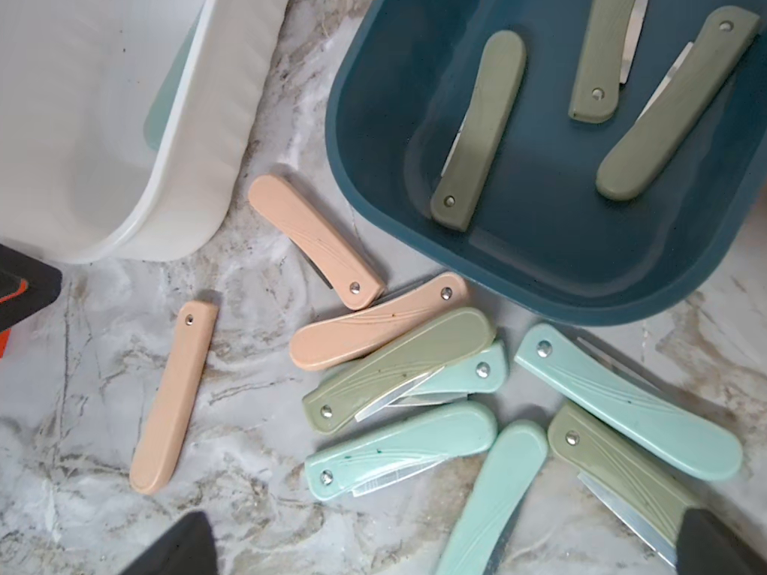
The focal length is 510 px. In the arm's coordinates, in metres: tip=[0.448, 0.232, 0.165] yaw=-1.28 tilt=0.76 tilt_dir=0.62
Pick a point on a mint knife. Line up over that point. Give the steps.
Mint knife: pixel (480, 527)
Where the gripper would land: (542, 454)
Error right in the image ≈ -0.029 m
Error up in the image ≈ -0.029 m
Image right, in the arm's axes = (cos(yaw), sin(yaw)) = (cos(-1.28), sin(-1.28)) = (0.287, -0.958)
Image up, in the arm's axes = (-sin(yaw), cos(yaw)) = (0.958, 0.287)
Move = error right × image right + error up × image up = -0.029 × (0.287, -0.958) + (-0.029) × (0.958, 0.287) = (-0.036, 0.019) m
New position = tip + move = (0.448, 0.232) + (-0.036, 0.019) = (0.412, 0.251) m
Distance to move = √((-0.036)² + 0.019²) = 0.041 m
Already lined up (within 0.02 m)? 0.041 ≥ 0.02, so no
